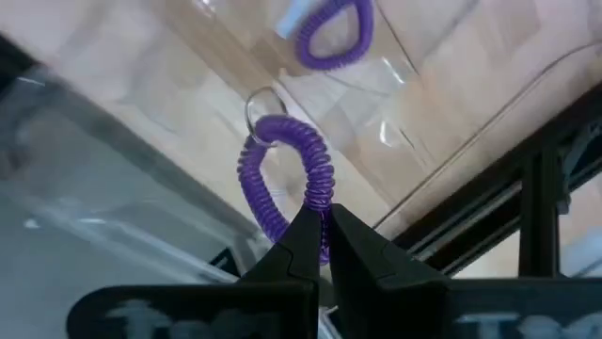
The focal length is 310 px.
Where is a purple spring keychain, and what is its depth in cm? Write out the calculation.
Location: (335, 61)
Opposite edges: (298, 35), (372, 35)
Span in the image = 372 − 298 = 74 px
Actual span ≈ 5.1 cm
Depth = focal length × actual span / span in the image = 310 × 5.1 / 74 = 21.4 cm
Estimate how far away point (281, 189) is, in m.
0.252
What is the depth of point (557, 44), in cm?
24.2
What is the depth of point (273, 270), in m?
0.061
